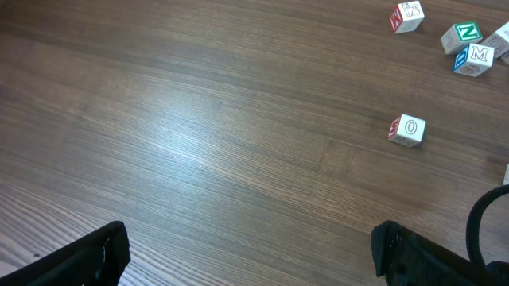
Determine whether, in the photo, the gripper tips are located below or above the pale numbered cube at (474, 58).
Below.
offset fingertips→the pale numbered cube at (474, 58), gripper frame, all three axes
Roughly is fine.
Right 29 centimeters, then up 2 centimeters, then forward 29 centimeters.
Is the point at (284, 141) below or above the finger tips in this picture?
Above.
